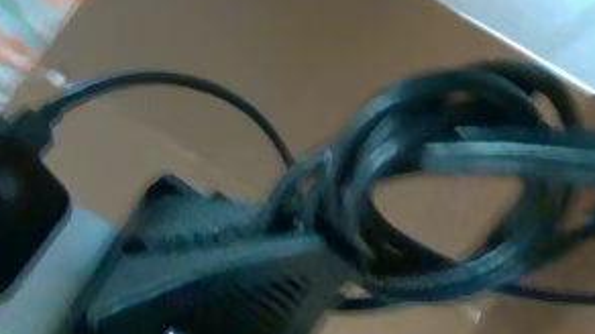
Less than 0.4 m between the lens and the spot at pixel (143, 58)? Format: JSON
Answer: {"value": false}
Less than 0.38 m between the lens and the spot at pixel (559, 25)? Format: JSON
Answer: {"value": false}
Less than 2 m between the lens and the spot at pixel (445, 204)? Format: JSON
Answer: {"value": true}
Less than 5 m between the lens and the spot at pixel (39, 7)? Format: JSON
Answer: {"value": true}
